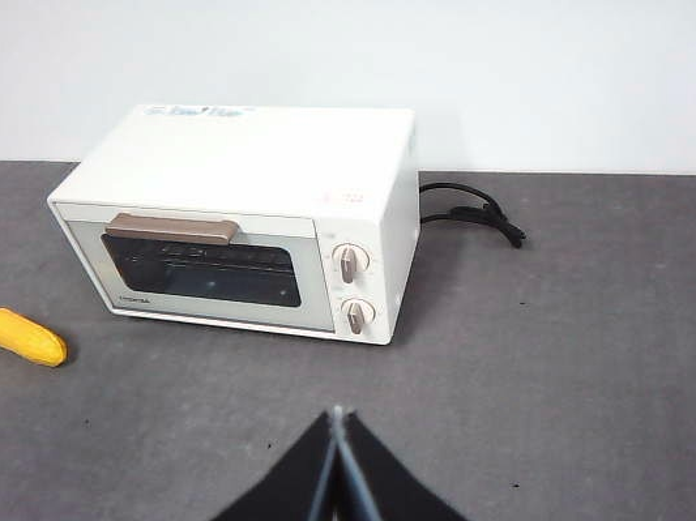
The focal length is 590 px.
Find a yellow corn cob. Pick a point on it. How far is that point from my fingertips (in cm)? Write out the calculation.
Where the fingertips would meet: at (341, 425), depth ≈ 13.4 cm
Yellow corn cob: at (8, 329), depth ≈ 71.8 cm
Forward = object depth − fingertip depth = 71.8 − 13.4 = 58.4 cm
Right of the fingertips ≈ -40.4 cm
Down from the fingertips ≈ -0.4 cm
Total distance = √(forward² + right² + down²) = √(58.4² + (-40.4)² + (-0.4)²) = 71.0 cm
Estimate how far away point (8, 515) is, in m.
0.586
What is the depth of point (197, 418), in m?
0.645
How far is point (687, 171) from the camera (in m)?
0.859
